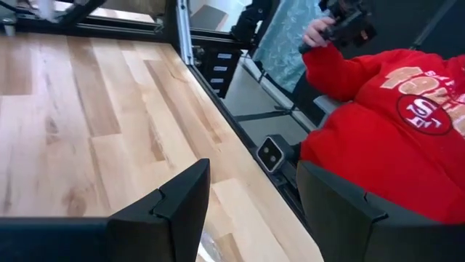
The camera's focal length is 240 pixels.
In this wrist-cam shot, is the red sweatshirt at (388,143) on the left or the right side of the fingers? right
How far forward, along the gripper's axis, is the red sweatshirt at (388,143) from the tips of the jaws? In centimeters, please. Just the number. 27.9
